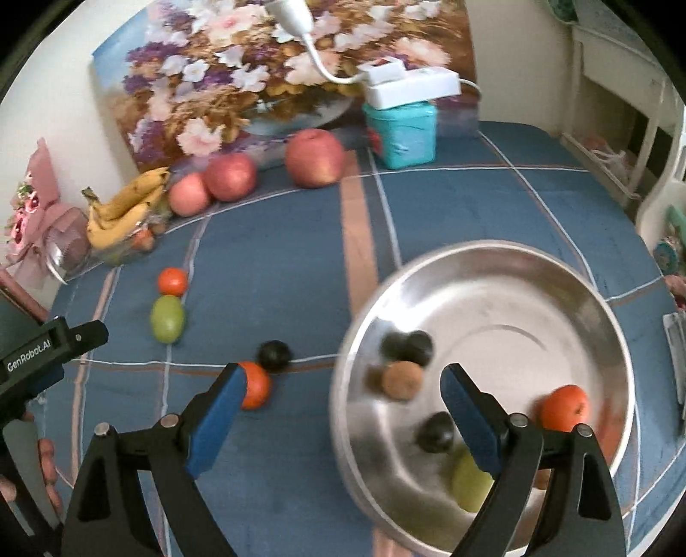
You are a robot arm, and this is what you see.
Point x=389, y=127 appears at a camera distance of 26.1 cm.
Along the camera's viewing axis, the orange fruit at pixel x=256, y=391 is 17.3 cm out.
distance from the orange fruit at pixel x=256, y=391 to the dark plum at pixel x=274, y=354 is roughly 3.1 cm
